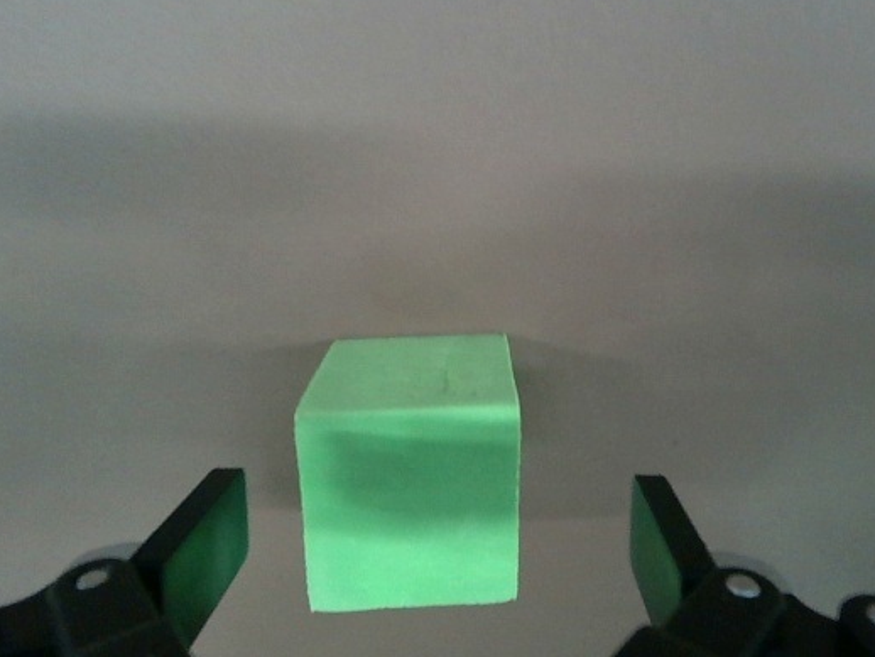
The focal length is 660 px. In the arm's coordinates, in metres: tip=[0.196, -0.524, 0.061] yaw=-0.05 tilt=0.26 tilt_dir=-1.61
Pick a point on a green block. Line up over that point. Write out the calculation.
Green block: pixel (411, 497)
Where the gripper would land: (441, 496)
Gap right in the image ≈ -0.007 m
Gap up in the image ≈ 0.000 m
Image right, in the arm's axes = (cos(yaw), sin(yaw)) = (cos(-0.05), sin(-0.05)) = (0.999, -0.050)
Image up, in the arm's axes = (-sin(yaw), cos(yaw)) = (0.050, 0.999)
Move = gap right · image right + gap up · image up = -0.007 · (0.999, -0.050) + 0.000 · (0.050, 0.999) = (-0.007, 0.000) m
Target = tip + move = (0.196, -0.524) + (-0.007, 0.000) = (0.189, -0.524) m
Distance to move = √((-0.007)² + 0.000²) = 0.007 m
Already lined up (within 0.02 m)? 0.007 < 0.02, so yes
